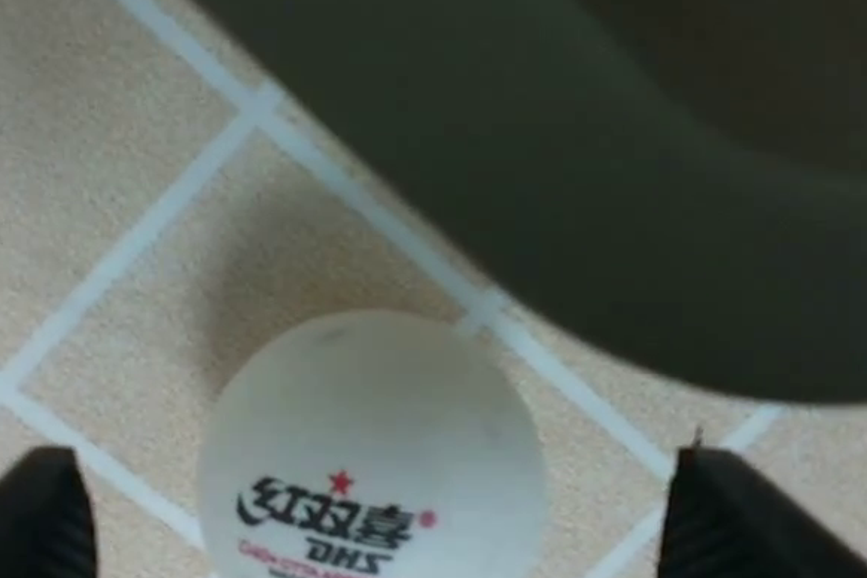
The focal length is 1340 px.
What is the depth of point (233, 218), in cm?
16.4
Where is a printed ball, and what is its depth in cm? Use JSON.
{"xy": [371, 475], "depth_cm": 13.4}
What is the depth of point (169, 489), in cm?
17.3
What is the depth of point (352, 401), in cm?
13.8
